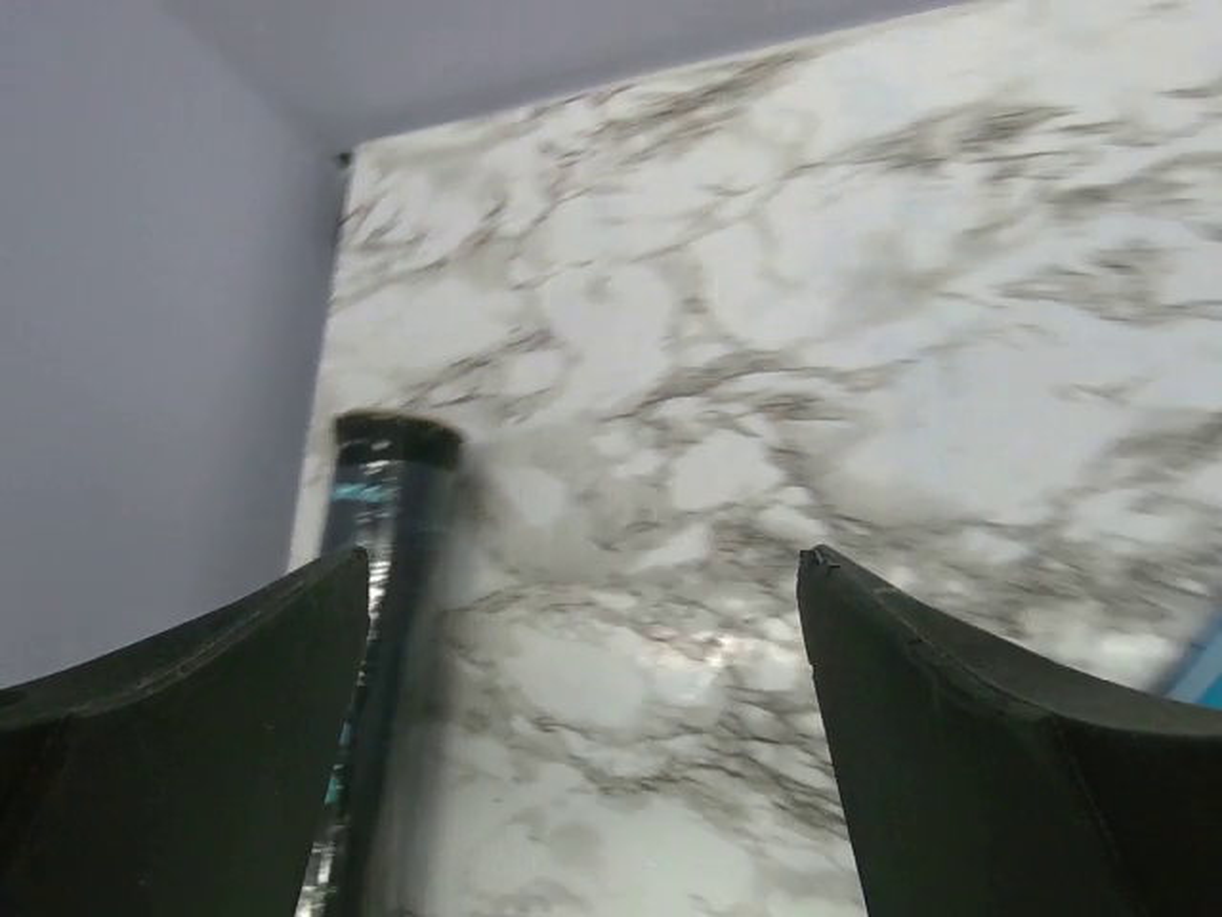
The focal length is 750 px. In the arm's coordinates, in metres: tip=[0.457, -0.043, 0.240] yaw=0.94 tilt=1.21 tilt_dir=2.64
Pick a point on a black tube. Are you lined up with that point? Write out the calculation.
Black tube: at (396, 463)
Spot straight below the gripper: (753, 647)
Offset right in the picture: about -0.159 m
Offset up in the picture: about 0.087 m
Picture right, in the arm's axes = (cos(yaw), sin(yaw)) = (cos(0.94), sin(0.94)) = (0.590, 0.808)
Picture up, in the arm's axes = (-sin(yaw), cos(yaw)) = (-0.808, 0.590)
Move = offset right * picture right + offset up * picture up = -0.159 * (0.590, 0.808) + 0.087 * (-0.808, 0.590) = (-0.164, -0.077) m
Target = tip + move = (0.457, -0.043) + (-0.164, -0.077) = (0.293, -0.120) m
Length of the move = sqrt((-0.164)^2 + (-0.077)^2) = 0.181 m
Lined up (within 0.02 m)? 0.181 >= 0.02, so no
